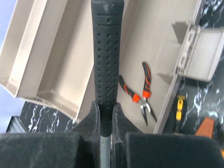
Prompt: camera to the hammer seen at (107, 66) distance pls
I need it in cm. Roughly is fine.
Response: about 10 centimetres

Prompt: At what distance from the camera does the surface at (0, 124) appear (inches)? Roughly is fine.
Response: about 29 inches

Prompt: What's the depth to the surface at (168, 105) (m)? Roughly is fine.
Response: about 0.28 metres

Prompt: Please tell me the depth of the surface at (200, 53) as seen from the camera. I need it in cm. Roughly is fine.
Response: about 26 centimetres

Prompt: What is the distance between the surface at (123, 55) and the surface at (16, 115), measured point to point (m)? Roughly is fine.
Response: about 0.66 metres

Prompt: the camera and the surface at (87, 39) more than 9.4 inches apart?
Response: yes

